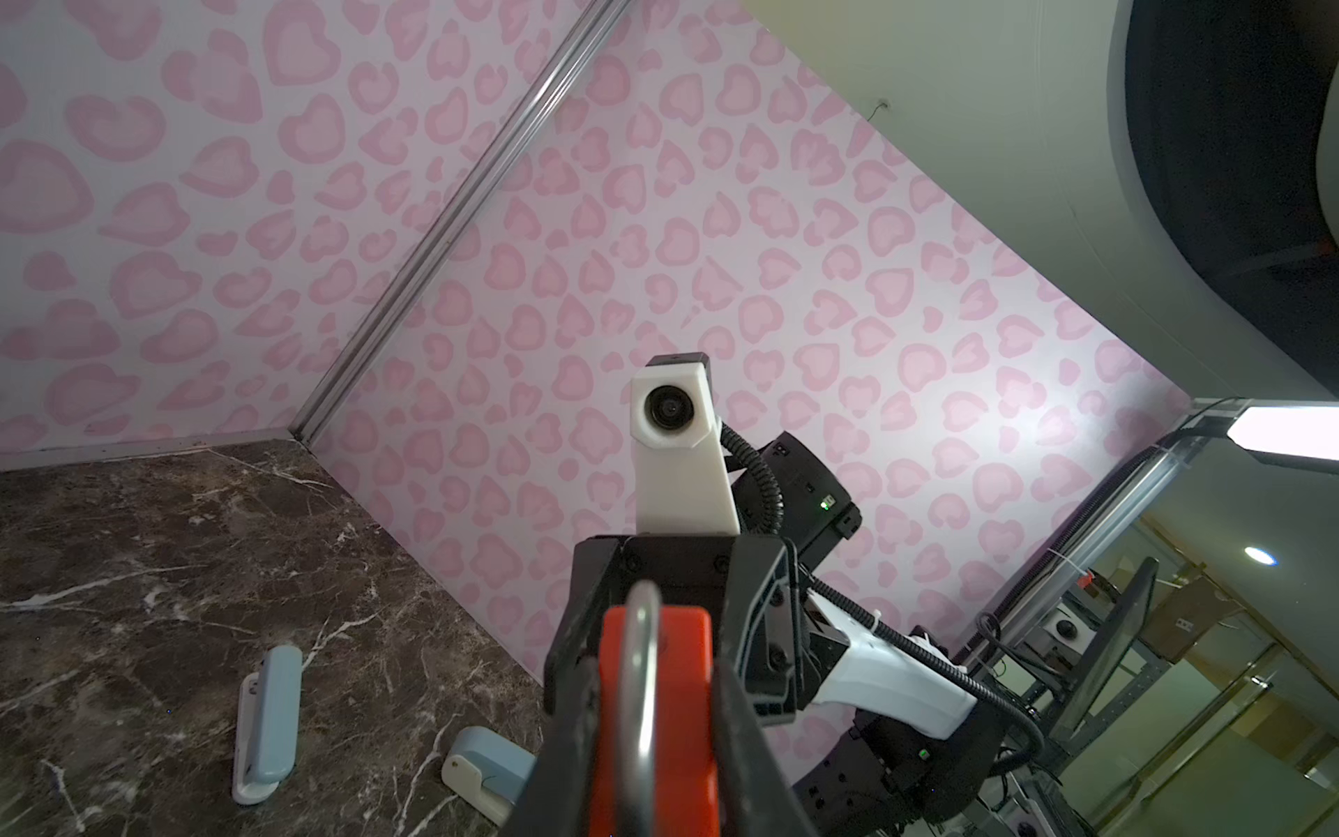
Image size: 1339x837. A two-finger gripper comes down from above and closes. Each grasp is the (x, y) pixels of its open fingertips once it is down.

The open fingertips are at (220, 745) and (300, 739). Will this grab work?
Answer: Yes

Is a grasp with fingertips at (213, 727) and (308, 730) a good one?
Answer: Yes

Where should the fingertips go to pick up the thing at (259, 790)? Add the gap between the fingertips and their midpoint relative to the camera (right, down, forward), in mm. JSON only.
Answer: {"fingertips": [[213, 765], [303, 690]], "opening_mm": 89, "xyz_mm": [-336, 248, 406]}

